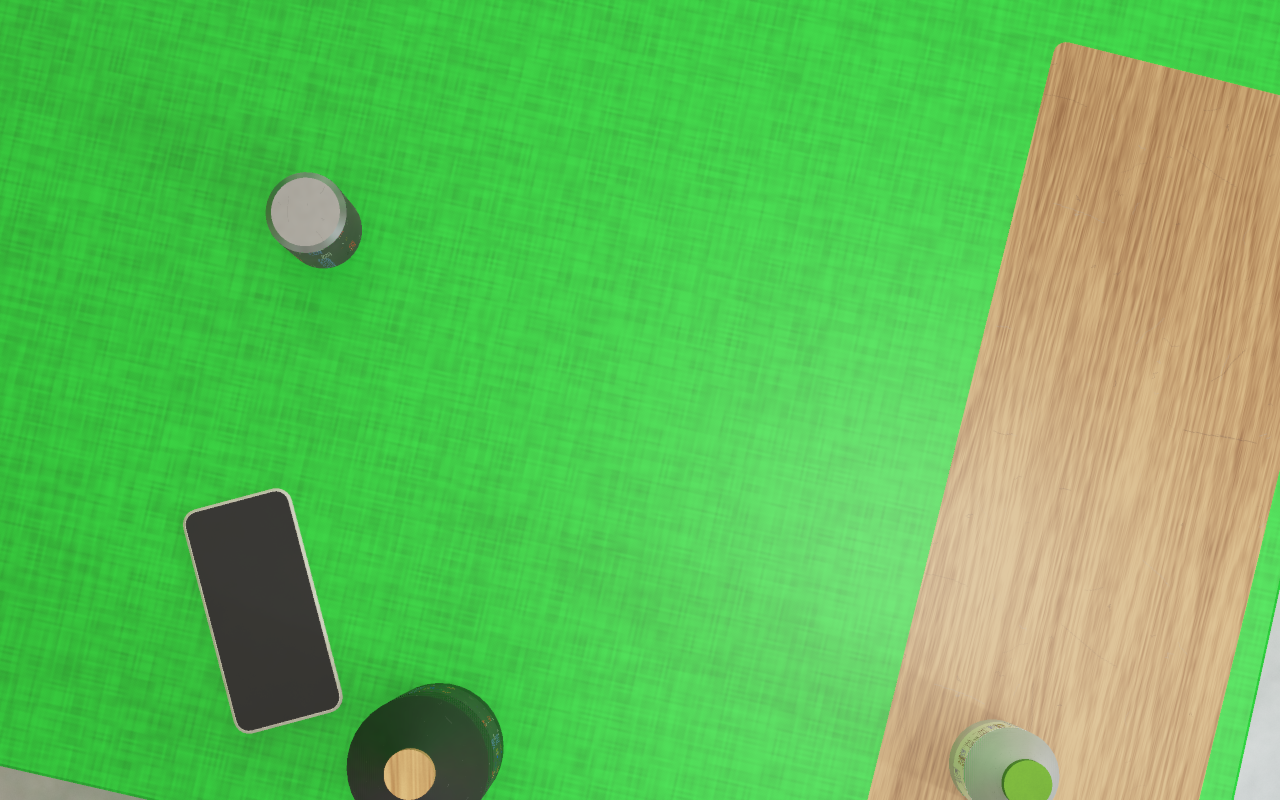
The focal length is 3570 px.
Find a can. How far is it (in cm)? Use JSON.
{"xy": [313, 220], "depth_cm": 232.7}
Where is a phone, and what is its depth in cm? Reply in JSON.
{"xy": [262, 610], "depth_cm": 244.2}
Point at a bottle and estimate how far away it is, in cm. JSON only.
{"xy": [1002, 763], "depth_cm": 225.8}
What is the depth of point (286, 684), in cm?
244.0
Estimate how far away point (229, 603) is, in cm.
244.2
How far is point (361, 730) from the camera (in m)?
2.210
